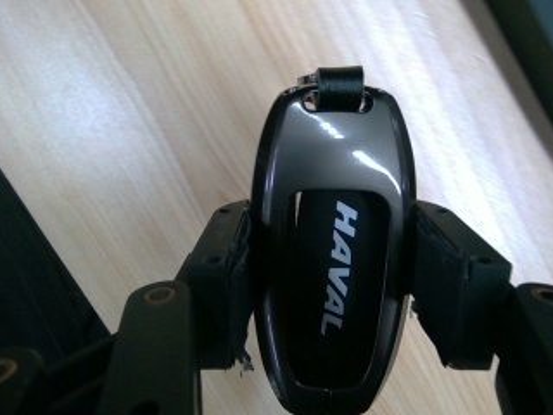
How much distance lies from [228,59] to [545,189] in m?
0.174

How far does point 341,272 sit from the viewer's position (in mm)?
92

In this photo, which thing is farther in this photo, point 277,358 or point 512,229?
point 512,229

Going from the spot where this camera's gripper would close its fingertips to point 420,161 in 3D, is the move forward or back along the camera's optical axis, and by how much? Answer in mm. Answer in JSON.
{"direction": "forward", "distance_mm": 76}

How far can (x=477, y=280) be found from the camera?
0.227 feet

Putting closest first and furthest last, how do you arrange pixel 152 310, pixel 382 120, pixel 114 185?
1. pixel 152 310
2. pixel 382 120
3. pixel 114 185

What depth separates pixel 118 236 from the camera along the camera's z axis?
0.213 m

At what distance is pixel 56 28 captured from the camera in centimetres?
19.5

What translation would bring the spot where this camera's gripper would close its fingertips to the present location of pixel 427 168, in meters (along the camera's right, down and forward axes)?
(0.063, -0.028, 0.077)

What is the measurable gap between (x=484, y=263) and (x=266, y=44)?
154 mm

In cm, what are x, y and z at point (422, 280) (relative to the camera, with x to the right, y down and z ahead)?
(3.5, 1.8, 8.8)

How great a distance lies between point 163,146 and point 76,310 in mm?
123

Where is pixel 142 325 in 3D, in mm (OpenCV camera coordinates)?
(-22, 19, 63)

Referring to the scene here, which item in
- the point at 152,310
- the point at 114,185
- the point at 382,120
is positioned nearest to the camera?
the point at 152,310

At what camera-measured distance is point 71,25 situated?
7.61 inches

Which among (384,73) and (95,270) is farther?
(95,270)

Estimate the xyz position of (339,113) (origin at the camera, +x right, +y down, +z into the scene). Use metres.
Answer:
(0.015, -0.022, 0.089)

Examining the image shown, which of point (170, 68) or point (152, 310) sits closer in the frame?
point (152, 310)

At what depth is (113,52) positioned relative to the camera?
19.4 cm

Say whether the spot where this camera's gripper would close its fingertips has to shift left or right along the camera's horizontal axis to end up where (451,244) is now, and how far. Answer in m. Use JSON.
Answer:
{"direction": "right", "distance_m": 0.022}

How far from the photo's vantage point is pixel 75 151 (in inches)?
8.11

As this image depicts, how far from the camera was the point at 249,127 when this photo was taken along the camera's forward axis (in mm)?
193

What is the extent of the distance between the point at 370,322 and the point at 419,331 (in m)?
0.133

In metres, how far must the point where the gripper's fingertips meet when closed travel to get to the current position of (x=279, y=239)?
0.024

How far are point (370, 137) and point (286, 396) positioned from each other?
0.227 ft

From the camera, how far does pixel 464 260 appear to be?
0.071 meters

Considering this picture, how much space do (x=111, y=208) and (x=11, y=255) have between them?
75mm
